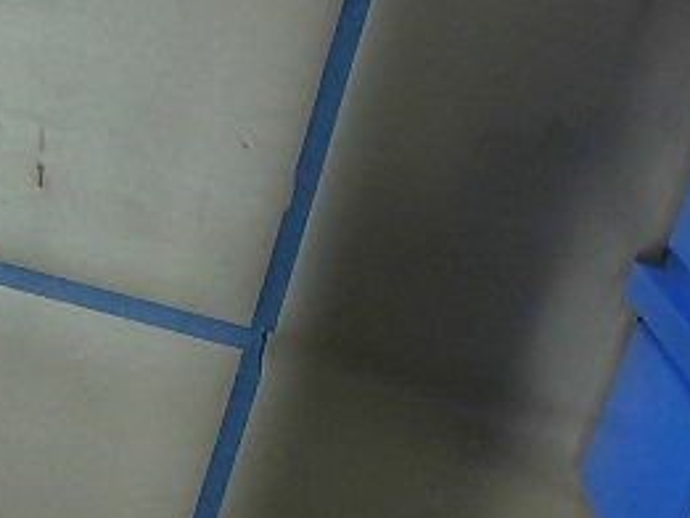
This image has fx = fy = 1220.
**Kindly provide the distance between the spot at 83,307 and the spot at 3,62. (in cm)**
roughly 10.4 centimeters

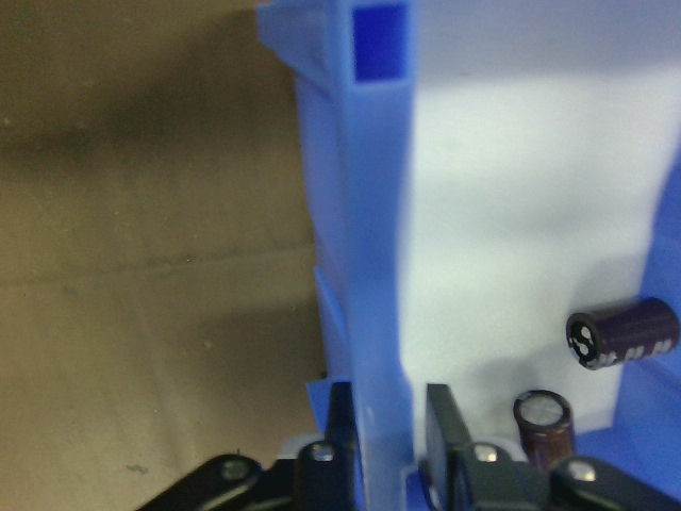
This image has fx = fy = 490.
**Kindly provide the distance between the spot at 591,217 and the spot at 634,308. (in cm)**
roughly 6.2 centimeters

